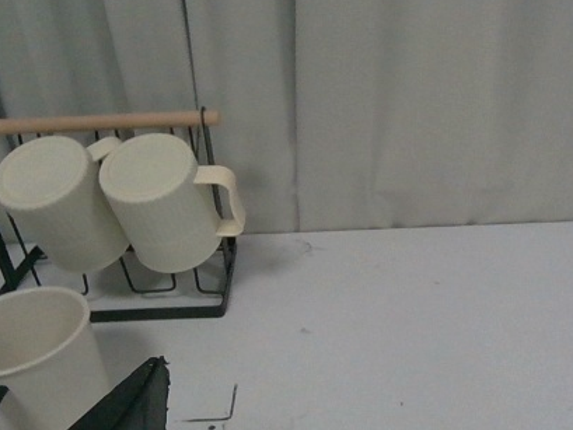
Say whether the point at <363, 41> is located less than 340 mm from the camera that shot this.
=> No.
Tell me how much more distant the point at <353, 192> is than the point at <481, 46>. (Unit: mm) Leave out the unit.
=> 99
What's the front-to-back distance from the point at <453, 366> to the point at <559, 186>, relative to the camera (mm)? Leave out the unit.
=> 155
Camera distance of the point at <549, 132> (mm)? Leave out the unit.
=> 564
Is the point at <116, 73> nearer than 300 mm to the camera or not?
=> No.
Distance of the point at <453, 366> relative to the point at <353, 192> (mm)? Leave out the unit.
=> 231
What is the Euclidean distance between the point at <559, 186> and the point at <549, 132> (mm)? Leave out the unit.
=> 77
